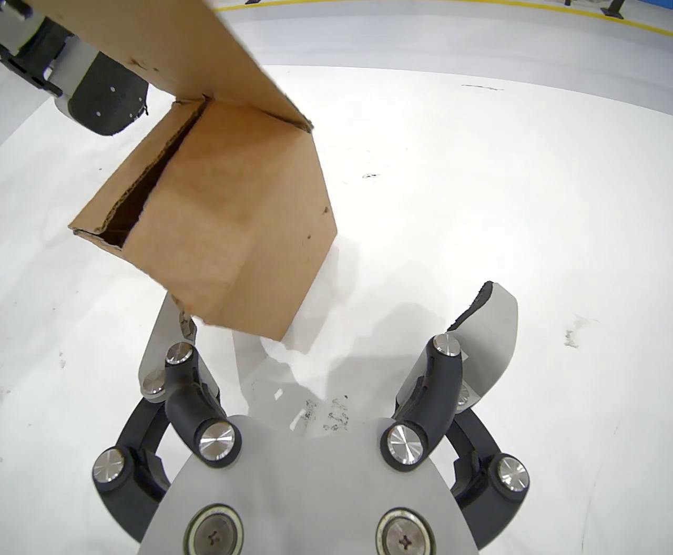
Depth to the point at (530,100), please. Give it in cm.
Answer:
20.2 cm.
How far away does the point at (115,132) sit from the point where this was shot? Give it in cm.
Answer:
16.7 cm.
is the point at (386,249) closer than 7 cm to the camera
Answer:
No.
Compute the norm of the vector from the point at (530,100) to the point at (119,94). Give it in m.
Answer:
0.325 m.
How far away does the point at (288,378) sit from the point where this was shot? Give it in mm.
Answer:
146 mm.
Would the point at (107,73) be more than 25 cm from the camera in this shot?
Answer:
No.
